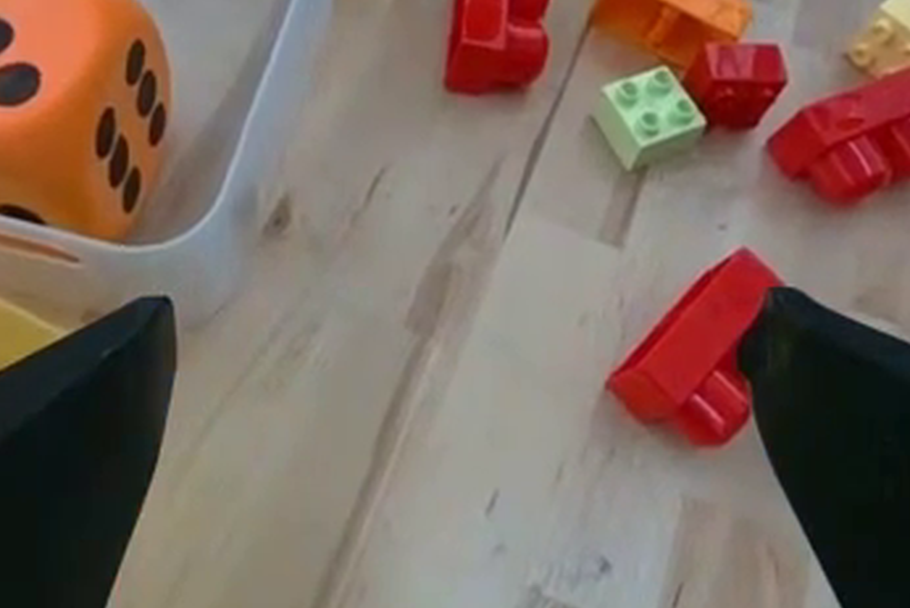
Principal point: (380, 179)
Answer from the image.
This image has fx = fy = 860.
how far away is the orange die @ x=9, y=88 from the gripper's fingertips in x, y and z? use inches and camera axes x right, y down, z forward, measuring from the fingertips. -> (-4.8, -1.8, 5.8)
